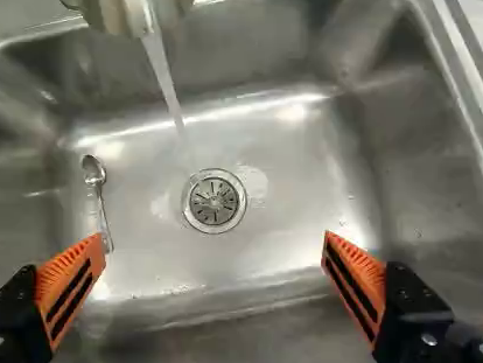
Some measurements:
[request] What does the drain measure across (m)?
[reply] 0.108 meters
[request] depth of the drain
[m]
[reply] 0.497 meters
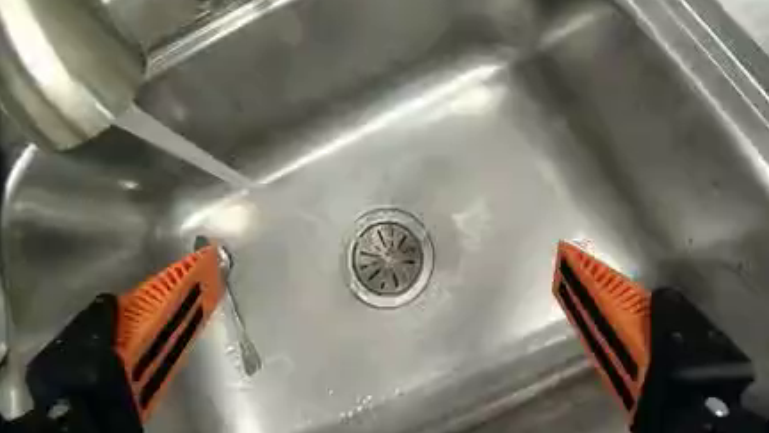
[request] depth of the drain seen at (392, 250)
[m]
[reply] 0.509 meters
